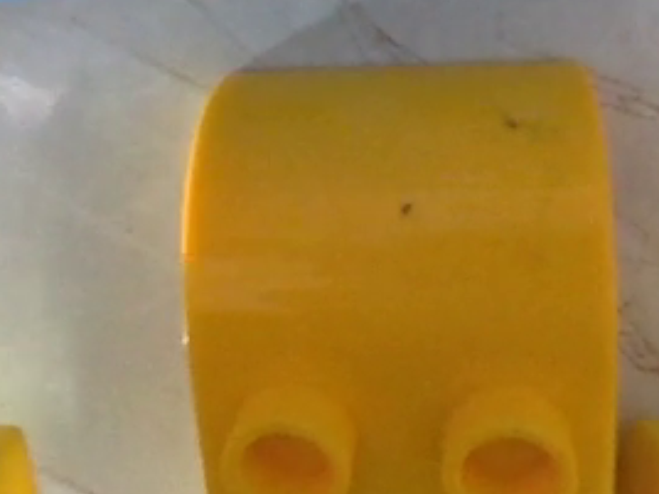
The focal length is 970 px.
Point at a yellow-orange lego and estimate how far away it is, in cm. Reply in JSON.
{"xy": [402, 278], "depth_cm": 6.9}
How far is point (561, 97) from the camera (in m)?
0.073
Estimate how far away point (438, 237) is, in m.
0.068
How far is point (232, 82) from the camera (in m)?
0.083
